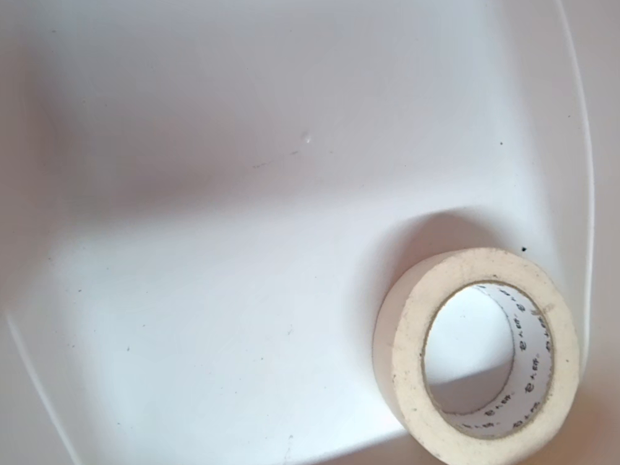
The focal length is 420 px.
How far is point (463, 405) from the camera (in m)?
0.259
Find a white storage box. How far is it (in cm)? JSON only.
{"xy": [167, 116], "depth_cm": 23.5}
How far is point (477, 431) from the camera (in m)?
0.232
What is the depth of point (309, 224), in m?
0.247
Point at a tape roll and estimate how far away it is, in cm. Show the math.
Position in the image: (484, 438)
Endpoints: (417, 264), (539, 448)
Span in the image = √((539 - 417)² + (448 - 264)²) = 221 px
Real span ≈ 11.7 cm
Depth = focal length · real span / span in the image = 420 · 11.7 / 221 = 22.2 cm
